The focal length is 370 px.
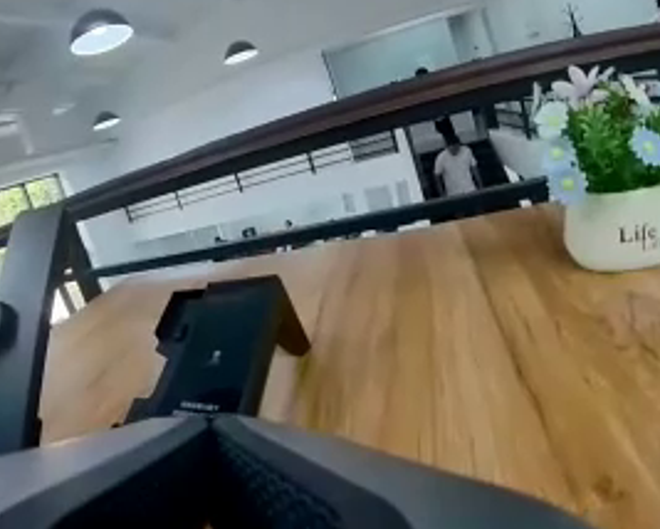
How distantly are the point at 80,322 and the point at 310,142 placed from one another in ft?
1.868

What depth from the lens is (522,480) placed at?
0.693 ft

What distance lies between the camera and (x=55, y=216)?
0.201m

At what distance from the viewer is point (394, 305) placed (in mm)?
435

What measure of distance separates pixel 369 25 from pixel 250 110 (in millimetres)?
2294

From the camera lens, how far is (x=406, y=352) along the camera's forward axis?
353mm

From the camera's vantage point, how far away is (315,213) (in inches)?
216.96

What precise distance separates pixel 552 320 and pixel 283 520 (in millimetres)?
335

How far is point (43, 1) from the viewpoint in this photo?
2.776m

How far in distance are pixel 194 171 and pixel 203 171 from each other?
23 mm

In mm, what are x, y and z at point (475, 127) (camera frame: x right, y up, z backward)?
(2291, 2021, -5618)

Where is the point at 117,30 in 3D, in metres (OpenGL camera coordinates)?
(-1.542, 1.833, -2.230)

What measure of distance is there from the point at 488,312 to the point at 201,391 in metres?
0.278

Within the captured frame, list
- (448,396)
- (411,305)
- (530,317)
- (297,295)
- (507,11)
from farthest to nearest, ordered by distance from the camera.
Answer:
(507,11) → (297,295) → (411,305) → (530,317) → (448,396)

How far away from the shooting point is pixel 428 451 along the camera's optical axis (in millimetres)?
250

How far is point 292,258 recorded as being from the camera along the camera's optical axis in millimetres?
654

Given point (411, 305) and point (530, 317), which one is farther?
point (411, 305)

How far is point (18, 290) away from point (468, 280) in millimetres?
441

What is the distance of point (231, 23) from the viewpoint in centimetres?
503.5

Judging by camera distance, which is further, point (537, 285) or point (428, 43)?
point (428, 43)

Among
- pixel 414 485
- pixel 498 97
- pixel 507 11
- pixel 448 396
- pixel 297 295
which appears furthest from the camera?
pixel 507 11

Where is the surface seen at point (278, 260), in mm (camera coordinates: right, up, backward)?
(-91, 6, -667)

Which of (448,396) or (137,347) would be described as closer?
(448,396)
